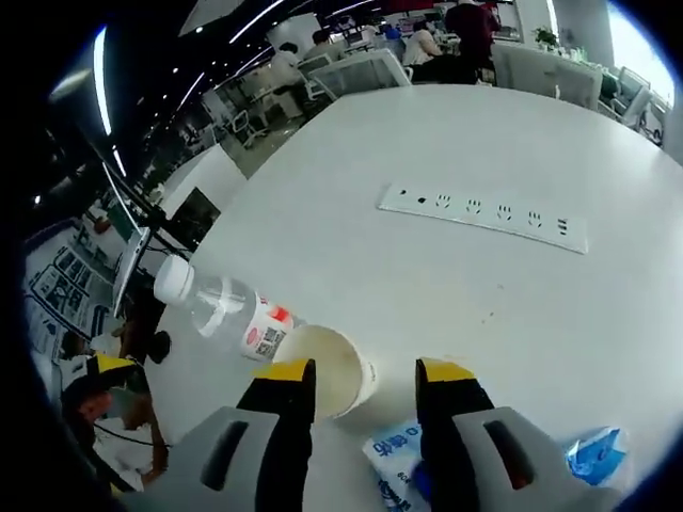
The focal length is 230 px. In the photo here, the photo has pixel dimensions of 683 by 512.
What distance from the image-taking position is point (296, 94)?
248.8cm

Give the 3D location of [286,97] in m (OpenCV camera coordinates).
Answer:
(-1.133, -2.489, 2.640)

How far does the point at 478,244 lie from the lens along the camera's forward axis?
0.787ft

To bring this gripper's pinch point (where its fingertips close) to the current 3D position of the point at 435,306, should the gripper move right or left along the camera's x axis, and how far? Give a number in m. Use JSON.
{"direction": "right", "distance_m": 0.067}

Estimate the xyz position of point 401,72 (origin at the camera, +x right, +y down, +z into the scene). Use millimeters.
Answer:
(144, -662, 575)

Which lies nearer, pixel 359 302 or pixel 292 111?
pixel 359 302

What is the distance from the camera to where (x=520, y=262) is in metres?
0.21

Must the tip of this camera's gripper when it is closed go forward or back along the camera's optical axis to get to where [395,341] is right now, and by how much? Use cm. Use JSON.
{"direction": "forward", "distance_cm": 8.9}

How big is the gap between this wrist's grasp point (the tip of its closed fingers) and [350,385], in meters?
0.03

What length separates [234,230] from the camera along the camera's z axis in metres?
0.45

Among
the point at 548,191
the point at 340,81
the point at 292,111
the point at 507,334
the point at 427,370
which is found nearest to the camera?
the point at 427,370

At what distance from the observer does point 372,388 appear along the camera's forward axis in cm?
18.2

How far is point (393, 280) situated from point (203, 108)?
5516 mm

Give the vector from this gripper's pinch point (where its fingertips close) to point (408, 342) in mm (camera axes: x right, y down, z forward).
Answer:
(36, 27, 84)

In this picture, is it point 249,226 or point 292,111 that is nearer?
point 249,226

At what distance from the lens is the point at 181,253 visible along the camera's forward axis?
1194 millimetres

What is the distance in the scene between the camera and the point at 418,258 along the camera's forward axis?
259 millimetres

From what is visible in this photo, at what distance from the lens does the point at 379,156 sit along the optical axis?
0.40m

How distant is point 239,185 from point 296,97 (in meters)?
1.93

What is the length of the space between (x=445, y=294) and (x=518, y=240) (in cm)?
11.6

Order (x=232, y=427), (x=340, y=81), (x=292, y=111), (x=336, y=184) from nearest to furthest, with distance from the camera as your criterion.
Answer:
(x=232, y=427), (x=336, y=184), (x=340, y=81), (x=292, y=111)

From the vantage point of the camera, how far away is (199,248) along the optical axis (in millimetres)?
489

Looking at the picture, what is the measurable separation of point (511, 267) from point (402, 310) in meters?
0.13

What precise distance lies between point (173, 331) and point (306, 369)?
0.49 m

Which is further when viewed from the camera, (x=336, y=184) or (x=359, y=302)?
(x=336, y=184)

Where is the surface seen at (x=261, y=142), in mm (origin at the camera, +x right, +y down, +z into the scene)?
(-1690, -2024, 3207)

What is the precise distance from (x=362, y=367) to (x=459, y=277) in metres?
0.15
